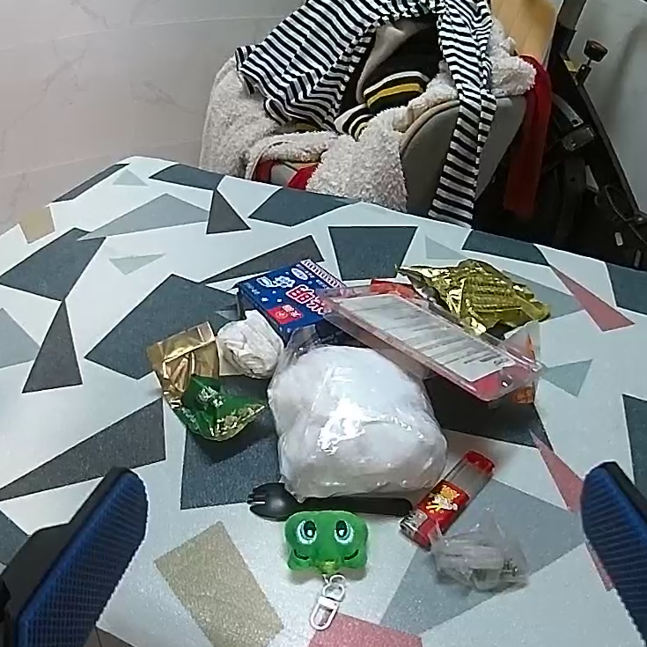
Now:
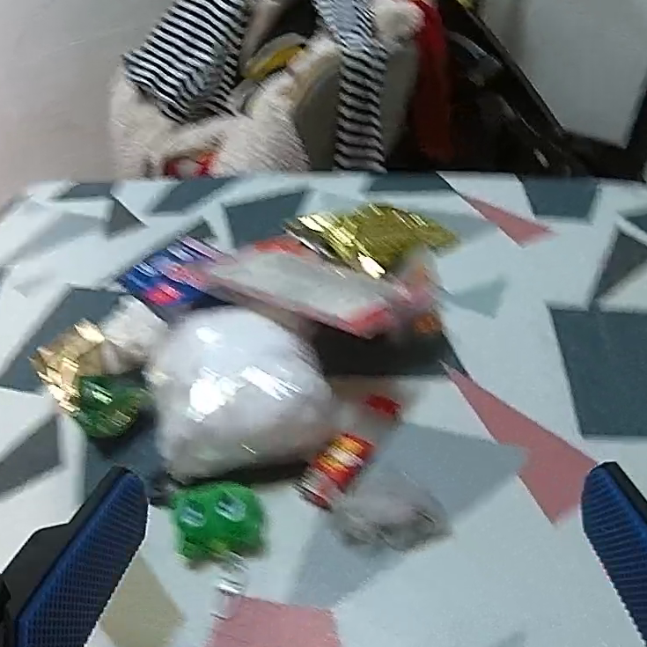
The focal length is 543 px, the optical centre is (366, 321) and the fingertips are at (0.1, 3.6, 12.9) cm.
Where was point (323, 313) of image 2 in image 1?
[448, 371]
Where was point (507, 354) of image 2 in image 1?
[585, 433]
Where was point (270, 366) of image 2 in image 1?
[398, 411]
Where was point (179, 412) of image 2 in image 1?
[307, 437]
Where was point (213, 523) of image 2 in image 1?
[323, 543]
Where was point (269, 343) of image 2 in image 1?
[398, 389]
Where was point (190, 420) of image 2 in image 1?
[319, 447]
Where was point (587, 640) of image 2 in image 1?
out of view
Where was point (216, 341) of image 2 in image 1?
[346, 375]
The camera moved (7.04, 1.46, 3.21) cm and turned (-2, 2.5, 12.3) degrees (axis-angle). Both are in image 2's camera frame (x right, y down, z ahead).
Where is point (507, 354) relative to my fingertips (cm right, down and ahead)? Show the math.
In image 1: (585, 433)
Lens distortion: too large to triangulate
Depth ≈ 37.8 cm
Right of the camera ≈ 10.1 cm
Down from the camera ≈ 2.4 cm
From the fingertips = (right, down, depth) − fingertips = (10.1, 2.4, 37.8) − (0.1, 3.6, 12.9) = (10.0, -1.2, 24.9) cm
Between the fingers? no
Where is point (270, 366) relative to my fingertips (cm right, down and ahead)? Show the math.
In image 1: (398, 411)
Lens distortion: small
With the camera's turn undone = (398, 411) rotated by (2, -2.5, -12.3) degrees = (391, 385)
Disparity in x = 391 − 270 = 121 px
Pixels from centre = 391 − 366 = 25 px
Depth = (focal length × move right − pixels from centre × move ahead) / disparity = (543 × 7.04 − 25 × 3.21) / 121 = (3822.72 − 80.25) / 121 = 3742.47 / 121 = 30.9 cm
Right of the camera = (x − centre x) × depth / focal length = (270 − 366) × 30.9 / 543 = -5.5 cm
Down from the camera = (y − centre y) × depth / focal length = (366 − 321) × 30.9 / 543 = 2.6 cm
From the fingertips = (right, down, depth) − fingertips = (-5.5, 2.6, 30.9) − (0.1, 3.6, 12.9) = (-5.6, -1.0, 18.0) cm
Between the fingers? no
